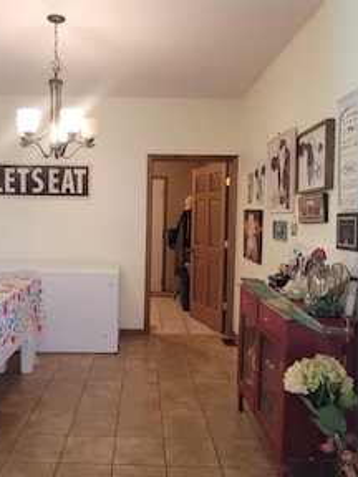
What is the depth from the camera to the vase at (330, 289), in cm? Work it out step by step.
Edges: (326, 263), (326, 317)
Physical size across the view ≈ 26.5 cm
Size in the image = 317 − 263 = 54 px
Focal length ≈ 440 px
Depth = focal length × physical size / size in the image = 440 × 26.5 / 54 = 215.9 cm
